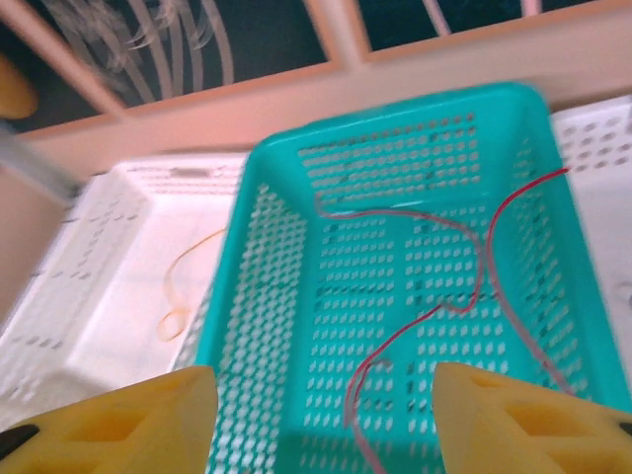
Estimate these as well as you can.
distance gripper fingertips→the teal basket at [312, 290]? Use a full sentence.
Right now, the teal basket is 12.0 inches from the gripper tips.
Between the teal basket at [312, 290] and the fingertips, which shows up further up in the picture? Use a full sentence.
The teal basket at [312, 290] is further up in the picture.
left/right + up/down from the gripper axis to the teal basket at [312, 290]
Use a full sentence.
In the gripper's frame, pointing the fingers straight at the teal basket at [312, 290] calls for a shift of 0.2 inches to the left and 5.9 inches down.
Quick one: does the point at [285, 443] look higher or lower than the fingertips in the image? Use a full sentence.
The point at [285, 443] is lower in the image.
